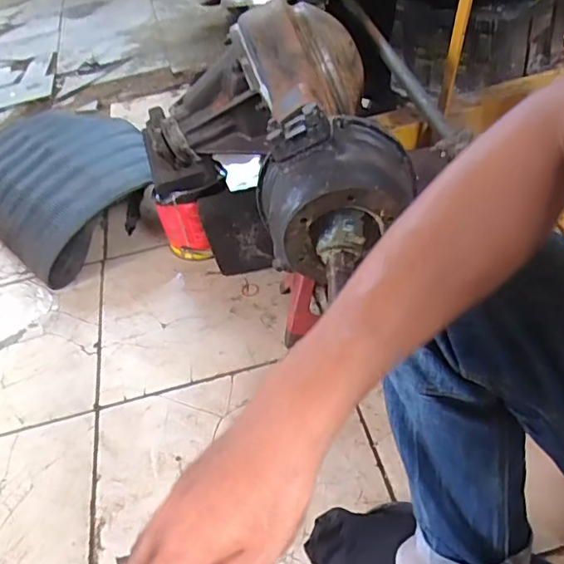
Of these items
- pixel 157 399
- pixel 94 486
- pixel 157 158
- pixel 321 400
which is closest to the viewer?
pixel 321 400

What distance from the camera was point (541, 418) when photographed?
370mm

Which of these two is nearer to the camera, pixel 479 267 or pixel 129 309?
pixel 479 267

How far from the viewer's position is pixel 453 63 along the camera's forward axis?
95.9 cm

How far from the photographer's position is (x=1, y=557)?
0.73 m

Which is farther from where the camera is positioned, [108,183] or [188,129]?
[108,183]

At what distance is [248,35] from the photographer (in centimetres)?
82.1

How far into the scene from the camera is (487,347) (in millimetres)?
360

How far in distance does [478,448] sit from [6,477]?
707mm

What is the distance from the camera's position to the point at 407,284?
292 mm

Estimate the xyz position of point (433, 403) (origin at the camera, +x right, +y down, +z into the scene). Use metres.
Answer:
(0.115, 0.092, 0.406)

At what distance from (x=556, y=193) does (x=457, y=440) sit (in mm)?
221

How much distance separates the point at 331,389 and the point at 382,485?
1.659 ft

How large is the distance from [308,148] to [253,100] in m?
0.30

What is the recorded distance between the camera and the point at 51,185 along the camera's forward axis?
3.866 ft

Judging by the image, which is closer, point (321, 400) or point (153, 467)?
point (321, 400)

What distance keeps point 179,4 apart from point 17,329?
154.5 centimetres

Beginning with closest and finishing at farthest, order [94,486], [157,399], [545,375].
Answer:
1. [545,375]
2. [94,486]
3. [157,399]

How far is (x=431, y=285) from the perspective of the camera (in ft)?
0.97

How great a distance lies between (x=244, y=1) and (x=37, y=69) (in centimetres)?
122.8

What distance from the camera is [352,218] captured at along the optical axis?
622mm

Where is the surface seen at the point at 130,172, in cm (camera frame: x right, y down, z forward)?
(-30.5, -22.1, 114.0)

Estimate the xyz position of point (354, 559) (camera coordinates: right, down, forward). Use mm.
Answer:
(81, 311, 593)
